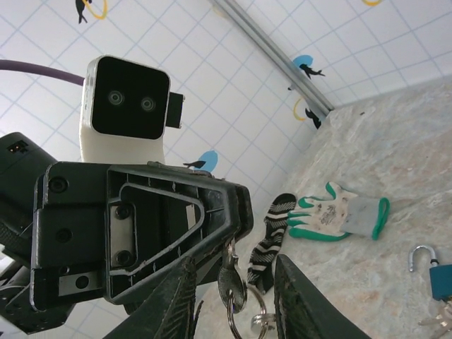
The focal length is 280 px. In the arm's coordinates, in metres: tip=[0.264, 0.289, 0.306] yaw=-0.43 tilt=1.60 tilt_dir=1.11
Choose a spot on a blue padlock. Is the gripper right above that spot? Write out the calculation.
Blue padlock: at (433, 277)
Where the gripper would land: (234, 270)
Offset right in the image: about 0.029 m
Offset up in the image: about 0.167 m, after correcting for the viewing angle (in raw pixels, the point is below the landing spot)
Image right, in the arm's axes = (cos(yaw), sin(yaw)) = (cos(-0.43), sin(-0.43)) = (0.909, -0.417)
Image up, in the arm's axes = (-sin(yaw), cos(yaw)) = (0.417, 0.909)
Move = offset right * image right + offset up * image up = 0.029 * (0.909, -0.417) + 0.167 * (0.417, 0.909) = (0.096, 0.140) m
Goal = tip + move = (0.264, 0.289) + (0.096, 0.140) = (0.360, 0.429) m
Length of the move = sqrt(0.096^2 + 0.140^2) = 0.170 m
Lined up (within 0.02 m)? 0.170 >= 0.02, so no
